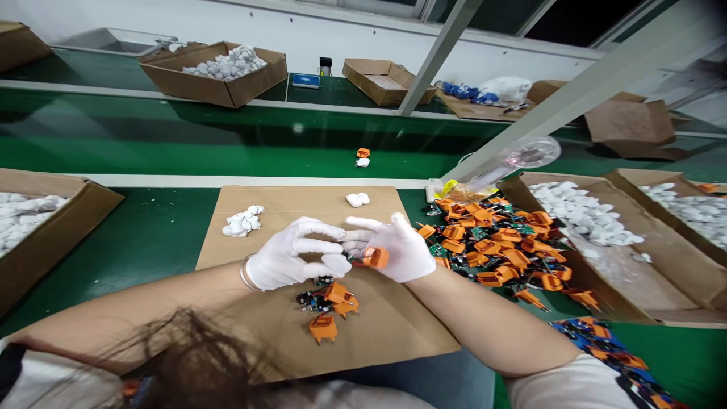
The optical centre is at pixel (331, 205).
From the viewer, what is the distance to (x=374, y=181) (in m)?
0.431

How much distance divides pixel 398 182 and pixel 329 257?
1.064 feet

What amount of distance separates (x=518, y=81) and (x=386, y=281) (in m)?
1.266

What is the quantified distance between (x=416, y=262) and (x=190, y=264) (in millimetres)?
336

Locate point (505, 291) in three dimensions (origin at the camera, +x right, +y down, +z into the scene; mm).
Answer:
(312, 204, 324)

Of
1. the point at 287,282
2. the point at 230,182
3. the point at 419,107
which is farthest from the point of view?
the point at 419,107

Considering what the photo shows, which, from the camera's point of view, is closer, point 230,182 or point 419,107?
point 230,182

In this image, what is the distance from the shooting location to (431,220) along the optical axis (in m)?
0.395

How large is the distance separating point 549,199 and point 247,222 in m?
0.698

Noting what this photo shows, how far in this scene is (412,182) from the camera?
0.453 meters

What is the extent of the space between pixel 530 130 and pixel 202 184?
1.971ft

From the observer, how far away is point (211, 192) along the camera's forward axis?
369 millimetres

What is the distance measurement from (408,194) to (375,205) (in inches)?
3.93

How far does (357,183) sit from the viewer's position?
419 mm

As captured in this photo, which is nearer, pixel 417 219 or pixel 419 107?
pixel 417 219

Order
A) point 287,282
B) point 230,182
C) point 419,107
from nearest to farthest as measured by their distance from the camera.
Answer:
point 287,282 < point 230,182 < point 419,107

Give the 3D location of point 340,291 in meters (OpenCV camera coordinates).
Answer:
(0.011, 0.157, 0.249)

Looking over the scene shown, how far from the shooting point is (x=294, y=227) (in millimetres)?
225

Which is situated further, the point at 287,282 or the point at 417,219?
the point at 417,219

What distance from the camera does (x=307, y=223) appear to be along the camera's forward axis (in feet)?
0.744

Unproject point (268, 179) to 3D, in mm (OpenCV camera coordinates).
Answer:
(-140, -75, 394)

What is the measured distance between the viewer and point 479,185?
0.353 metres

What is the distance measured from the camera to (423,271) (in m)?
0.234
